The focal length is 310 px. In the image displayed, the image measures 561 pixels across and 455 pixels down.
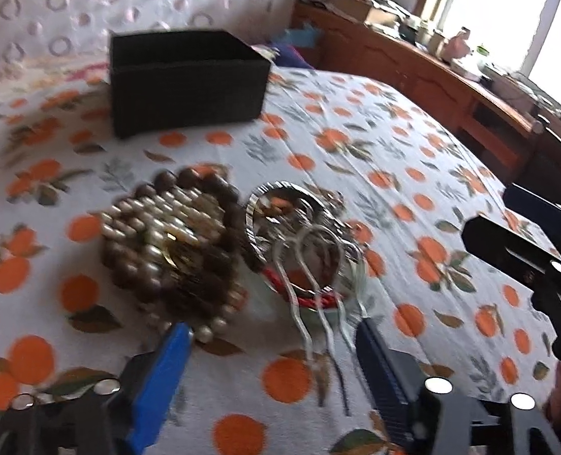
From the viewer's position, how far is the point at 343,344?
5.56 inches

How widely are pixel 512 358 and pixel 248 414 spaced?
176mm

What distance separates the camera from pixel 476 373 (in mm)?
142

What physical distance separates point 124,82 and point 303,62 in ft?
4.063

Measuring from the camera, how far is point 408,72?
129.8 centimetres

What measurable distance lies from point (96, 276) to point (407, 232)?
0.197 metres

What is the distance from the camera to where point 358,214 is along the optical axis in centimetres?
20.9

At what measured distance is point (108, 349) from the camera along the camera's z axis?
0.370ft

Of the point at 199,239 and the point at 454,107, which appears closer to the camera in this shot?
the point at 199,239

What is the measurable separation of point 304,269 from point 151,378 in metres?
0.087

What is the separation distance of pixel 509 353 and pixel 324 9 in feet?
7.133

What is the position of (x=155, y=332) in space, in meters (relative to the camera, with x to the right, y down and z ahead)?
(-0.055, 0.046, 0.125)

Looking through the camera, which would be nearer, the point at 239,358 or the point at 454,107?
the point at 239,358

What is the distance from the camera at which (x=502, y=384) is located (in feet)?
0.455

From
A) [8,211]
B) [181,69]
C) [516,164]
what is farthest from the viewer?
[516,164]

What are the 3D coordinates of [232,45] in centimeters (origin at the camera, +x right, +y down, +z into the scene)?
(-4.7, -18.6, 27.7)

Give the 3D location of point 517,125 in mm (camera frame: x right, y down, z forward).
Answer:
(907, -409, 901)

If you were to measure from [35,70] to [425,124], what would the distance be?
1.333 meters

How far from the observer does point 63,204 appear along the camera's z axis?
0.159 m

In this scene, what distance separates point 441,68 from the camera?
1136 millimetres

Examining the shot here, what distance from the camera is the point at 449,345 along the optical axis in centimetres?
15.2

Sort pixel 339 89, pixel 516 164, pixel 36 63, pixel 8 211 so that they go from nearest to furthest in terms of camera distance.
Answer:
pixel 8 211 → pixel 339 89 → pixel 516 164 → pixel 36 63

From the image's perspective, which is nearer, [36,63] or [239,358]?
[239,358]
